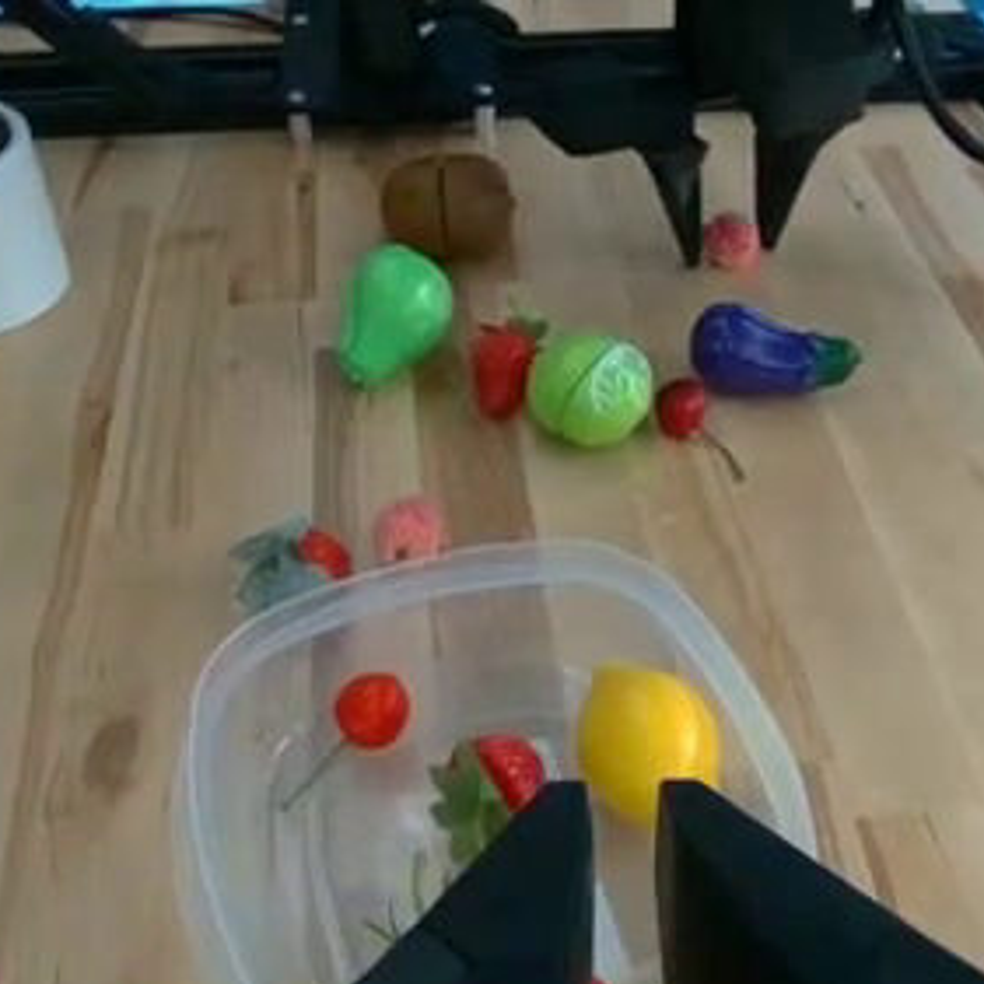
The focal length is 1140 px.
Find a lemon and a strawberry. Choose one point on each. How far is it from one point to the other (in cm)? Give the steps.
Lemon: at (642, 719), depth ≈ 35.0 cm
Strawberry: at (502, 351), depth ≈ 49.1 cm
Offset across the image ≈ 15.5 cm
Depth offset = 49.1 - 35.0 = 14.1 cm
Straight-line distance = √(offset across the image² + depth offset²) = √(15.5² + 14.1²) = 21.0 cm
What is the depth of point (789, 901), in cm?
7.8
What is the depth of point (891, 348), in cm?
55.7
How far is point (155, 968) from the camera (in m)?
0.34
